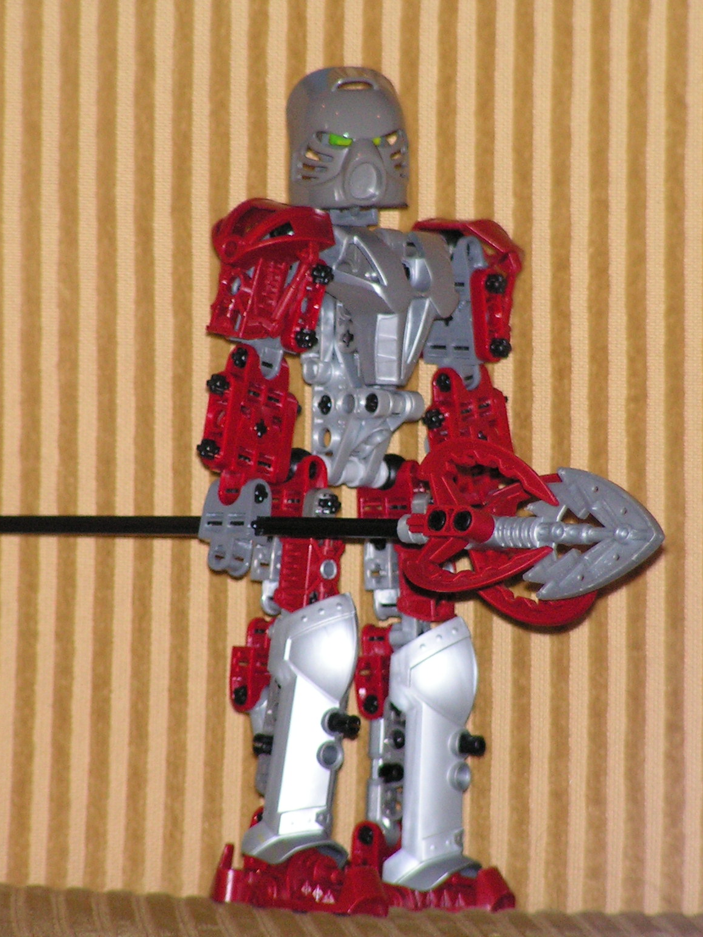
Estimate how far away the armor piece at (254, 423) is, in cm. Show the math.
Edges: (249, 345), (227, 503)
Real size ≈ 3.8 cm
Apparent size = √((249 − 227)² + (503 − 345)²) = 160 px
Focal length ≈ 8140 px
Depth = focal length × real size / apparent size = 8140 × 3.8 / 160 = 193.3 cm
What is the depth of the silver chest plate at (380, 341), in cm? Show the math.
Edges: (399, 230), (344, 484)
Real size ≈ 6.3 cm
Apparent size = √((399 − 344)² + (484 − 230)²) = 260 px
Depth = focal length × real size / apparent size = 8140 × 6.3 / 260 = 197.2 cm
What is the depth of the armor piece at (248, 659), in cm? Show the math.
Edges: (252, 619), (249, 711)
Real size ≈ 2.2 cm
Apparent size = √((252 − 249)² + (711 − 619)²) = 92 px
Depth = focal length × real size / apparent size = 8140 × 2.2 / 92 = 194.7 cm
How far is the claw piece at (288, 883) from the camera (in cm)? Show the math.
Edges: (214, 876), (385, 889)
Real size ≈ 4.2 cm
Apparent size = √((385 − 214)² + (889 − 876)²) = 171 px
Depth = focal length × real size / apparent size = 8140 × 4.2 / 171 = 199.9 cm
